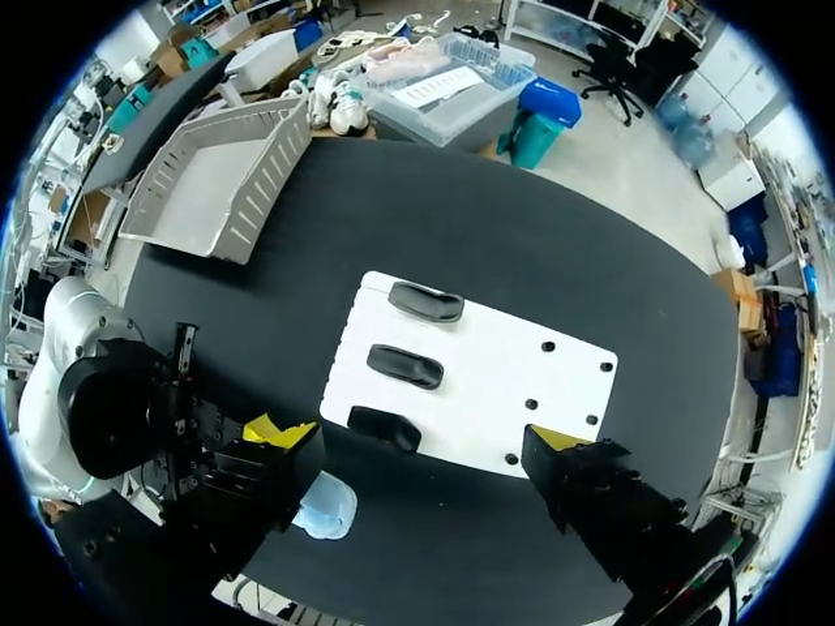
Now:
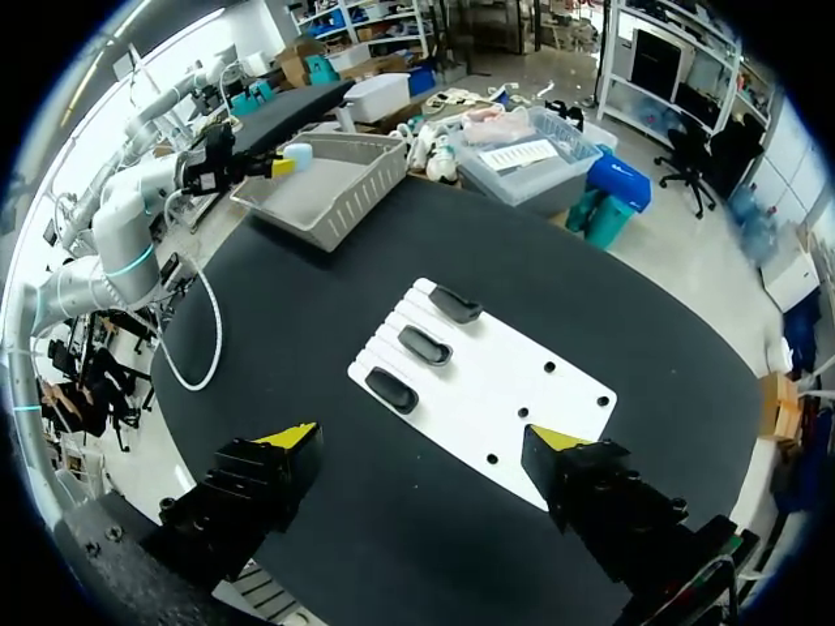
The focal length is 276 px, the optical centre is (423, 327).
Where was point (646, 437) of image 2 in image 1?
[647, 386]
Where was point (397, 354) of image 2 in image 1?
[374, 382]
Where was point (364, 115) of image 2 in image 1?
[250, 83]
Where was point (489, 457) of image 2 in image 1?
[508, 457]
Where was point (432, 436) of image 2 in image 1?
[443, 456]
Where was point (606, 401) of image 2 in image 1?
[608, 366]
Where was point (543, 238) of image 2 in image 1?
[496, 186]
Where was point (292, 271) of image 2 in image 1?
[210, 303]
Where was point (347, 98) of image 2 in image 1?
[229, 71]
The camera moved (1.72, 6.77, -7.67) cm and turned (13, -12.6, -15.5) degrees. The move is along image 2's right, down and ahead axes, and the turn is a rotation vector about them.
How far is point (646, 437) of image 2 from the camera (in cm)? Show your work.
Same point in image 1: (647, 386)
Lens distortion: too large to triangulate
Depth ~ 24.0 cm
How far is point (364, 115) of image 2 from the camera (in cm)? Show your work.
Same point in image 1: (250, 83)
Lens distortion: too large to triangulate
Depth ~ 123.9 cm
